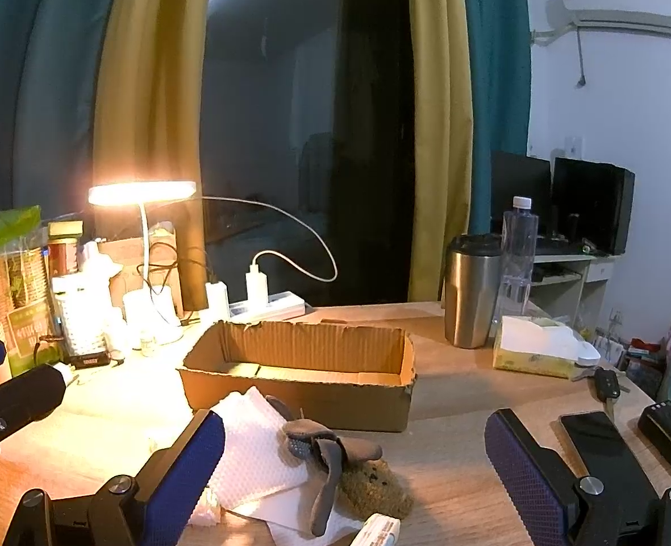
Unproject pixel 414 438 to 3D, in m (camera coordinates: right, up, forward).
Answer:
(0.083, -0.174, 0.334)

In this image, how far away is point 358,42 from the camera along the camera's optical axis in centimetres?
115.5

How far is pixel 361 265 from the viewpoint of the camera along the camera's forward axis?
122.0cm

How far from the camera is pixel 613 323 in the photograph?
5.170 feet

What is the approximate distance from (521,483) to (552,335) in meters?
0.430

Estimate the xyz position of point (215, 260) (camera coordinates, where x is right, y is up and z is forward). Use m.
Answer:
(-0.340, 0.041, 0.951)

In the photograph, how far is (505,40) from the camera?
131.3 cm

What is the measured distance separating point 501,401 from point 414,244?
0.764 metres

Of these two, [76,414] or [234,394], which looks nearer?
[234,394]

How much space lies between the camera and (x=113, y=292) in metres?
0.564

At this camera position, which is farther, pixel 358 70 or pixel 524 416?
pixel 358 70

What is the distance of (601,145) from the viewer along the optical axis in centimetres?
149.1

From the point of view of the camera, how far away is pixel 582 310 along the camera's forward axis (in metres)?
1.553

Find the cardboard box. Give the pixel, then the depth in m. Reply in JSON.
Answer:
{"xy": [301, 389], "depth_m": 0.329}

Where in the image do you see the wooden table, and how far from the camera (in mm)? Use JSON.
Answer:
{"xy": [472, 516], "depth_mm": 228}

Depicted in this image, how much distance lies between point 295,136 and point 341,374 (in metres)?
0.923

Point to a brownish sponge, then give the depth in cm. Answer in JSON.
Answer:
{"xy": [375, 489], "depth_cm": 23.4}

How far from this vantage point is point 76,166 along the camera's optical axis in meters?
0.616

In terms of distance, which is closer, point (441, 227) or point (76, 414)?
point (76, 414)

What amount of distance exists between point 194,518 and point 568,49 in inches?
102.31
